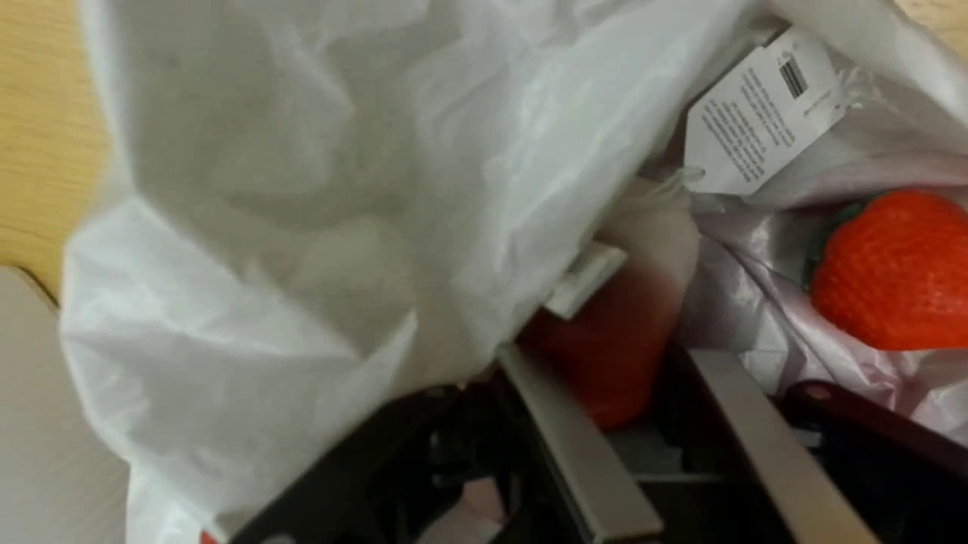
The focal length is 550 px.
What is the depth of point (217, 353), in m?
0.109
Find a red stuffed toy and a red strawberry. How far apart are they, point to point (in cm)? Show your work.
Red stuffed toy: pixel (624, 325), depth ≈ 13.0 cm
Red strawberry: pixel (900, 267), depth ≈ 13.7 cm
Difference across the image ≈ 7.1 cm
Depth difference = 13.7 - 13.0 = 0.7 cm
Distance = √(difference across the image² + depth difference²) = √(7.1² + 0.7²) = 7.1 cm
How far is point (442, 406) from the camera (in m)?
0.110
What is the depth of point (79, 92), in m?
0.215
